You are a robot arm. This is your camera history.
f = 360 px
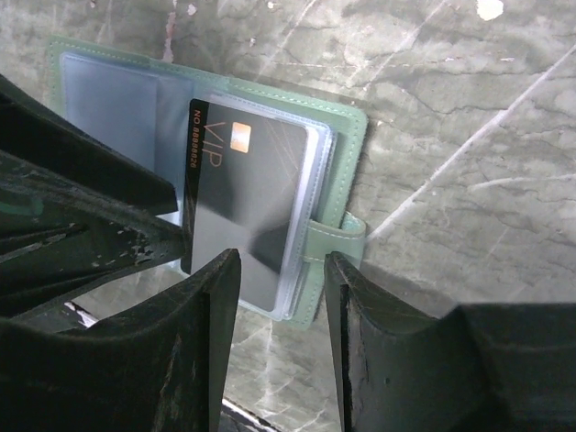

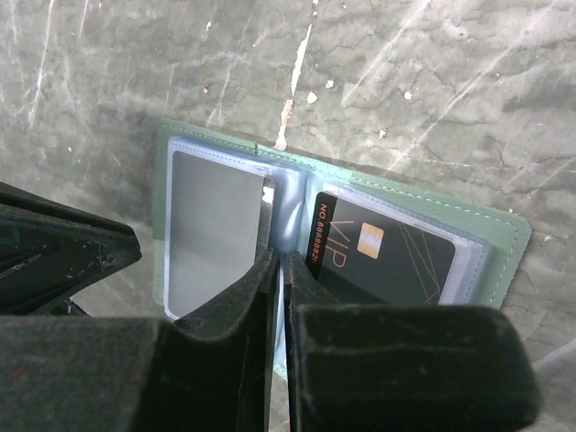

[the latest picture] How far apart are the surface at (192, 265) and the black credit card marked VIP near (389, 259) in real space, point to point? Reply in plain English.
My estimate is 10.2 cm.
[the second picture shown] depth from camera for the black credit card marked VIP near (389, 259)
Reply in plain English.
The black credit card marked VIP near (389, 259) sits about 12.8 cm away.
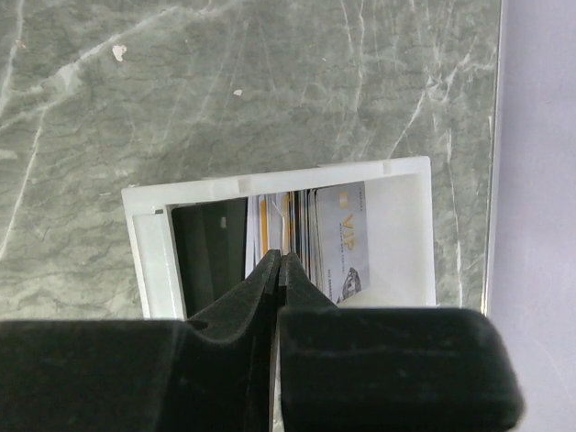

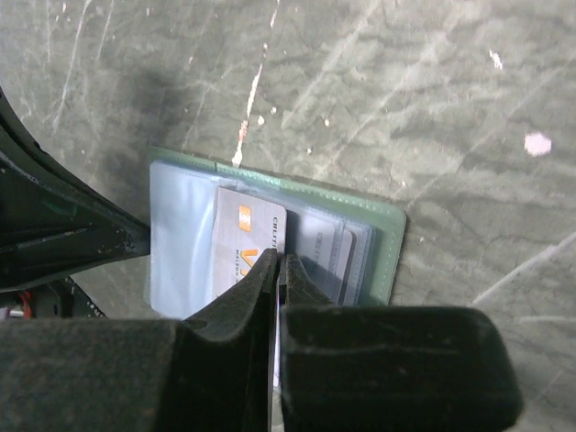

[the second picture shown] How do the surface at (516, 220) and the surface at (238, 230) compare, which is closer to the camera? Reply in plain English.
The surface at (516, 220) is closest.
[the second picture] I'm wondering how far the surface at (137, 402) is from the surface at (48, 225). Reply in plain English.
Looks like 14.8 cm.
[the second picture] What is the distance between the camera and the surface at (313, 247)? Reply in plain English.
I'd say 14.4 cm.
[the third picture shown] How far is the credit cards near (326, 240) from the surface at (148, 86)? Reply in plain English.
Around 15.4 cm.
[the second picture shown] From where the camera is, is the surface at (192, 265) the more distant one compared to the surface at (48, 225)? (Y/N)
Y
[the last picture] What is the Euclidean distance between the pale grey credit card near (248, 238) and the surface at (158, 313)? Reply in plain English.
The distance is about 11.5 cm.
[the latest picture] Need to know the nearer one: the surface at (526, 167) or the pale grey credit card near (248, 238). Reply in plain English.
The surface at (526, 167), I think.
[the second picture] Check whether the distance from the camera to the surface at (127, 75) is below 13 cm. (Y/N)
N
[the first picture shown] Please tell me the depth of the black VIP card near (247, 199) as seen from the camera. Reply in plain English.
Close to 15.1 cm.
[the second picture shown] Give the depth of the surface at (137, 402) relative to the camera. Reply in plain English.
3.0 cm from the camera.
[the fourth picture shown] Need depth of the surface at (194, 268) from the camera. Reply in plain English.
I'd say 19.7 cm.
